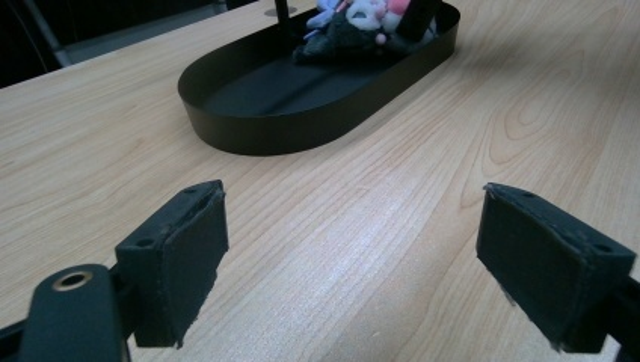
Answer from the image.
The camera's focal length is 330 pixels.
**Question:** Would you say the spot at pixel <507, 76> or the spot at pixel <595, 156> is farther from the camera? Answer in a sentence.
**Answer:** The spot at pixel <507, 76> lies farther out.

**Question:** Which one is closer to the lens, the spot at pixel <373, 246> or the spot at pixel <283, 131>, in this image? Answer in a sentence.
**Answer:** The spot at pixel <373, 246> is the nearer one.

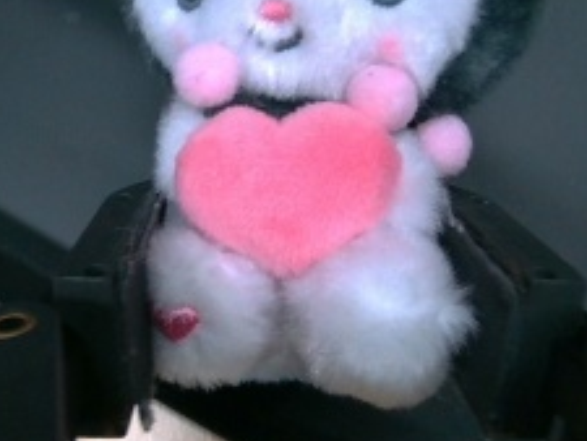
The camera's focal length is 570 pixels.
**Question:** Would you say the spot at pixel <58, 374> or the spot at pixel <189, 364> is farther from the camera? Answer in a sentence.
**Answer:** The spot at pixel <189, 364> lies farther out.

